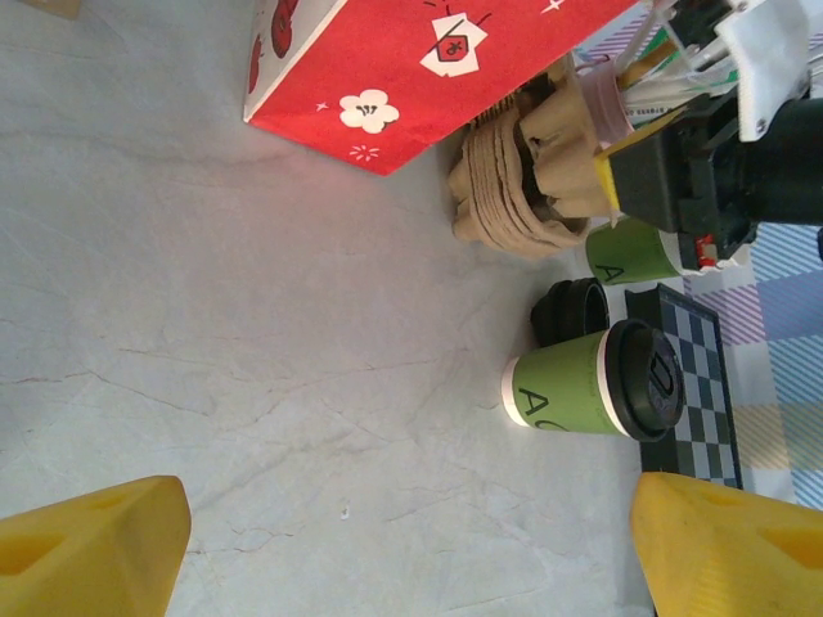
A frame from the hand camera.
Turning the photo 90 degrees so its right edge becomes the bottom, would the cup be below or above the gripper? below
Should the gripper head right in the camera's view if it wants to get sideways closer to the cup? yes
